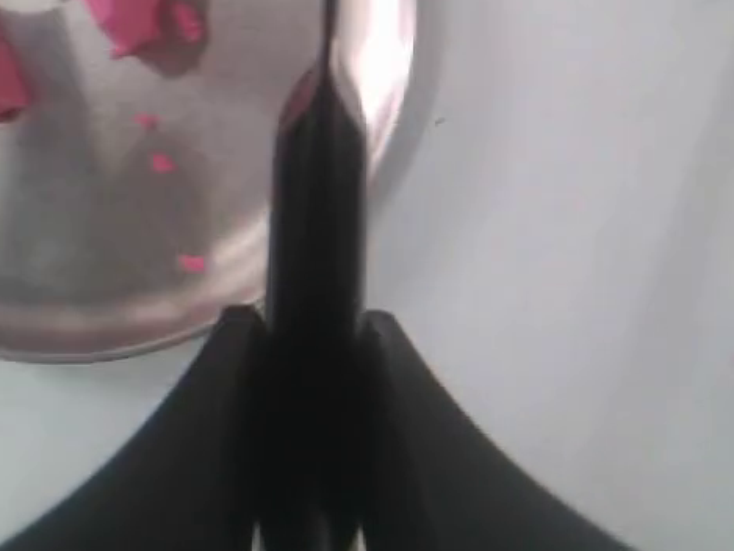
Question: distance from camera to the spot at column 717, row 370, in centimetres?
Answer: 28.1

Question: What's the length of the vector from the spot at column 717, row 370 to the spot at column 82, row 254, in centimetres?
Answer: 22.8

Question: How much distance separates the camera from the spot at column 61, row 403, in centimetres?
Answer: 28.4

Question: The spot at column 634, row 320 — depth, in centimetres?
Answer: 28.2

